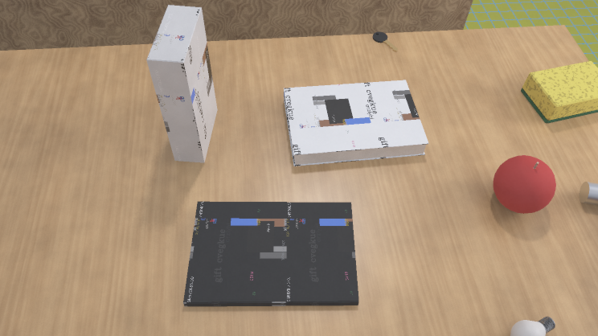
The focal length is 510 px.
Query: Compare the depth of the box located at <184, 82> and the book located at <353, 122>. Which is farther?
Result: Looks like the book.
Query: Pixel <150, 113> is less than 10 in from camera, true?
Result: No
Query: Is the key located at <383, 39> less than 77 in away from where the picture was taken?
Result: Yes
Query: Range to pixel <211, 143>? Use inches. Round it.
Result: Its depth is about 26 in.
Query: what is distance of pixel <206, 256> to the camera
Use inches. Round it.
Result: It's roughly 22 in from the lens.
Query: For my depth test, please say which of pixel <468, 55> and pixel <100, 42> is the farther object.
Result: Pixel <100, 42> is the more distant one.
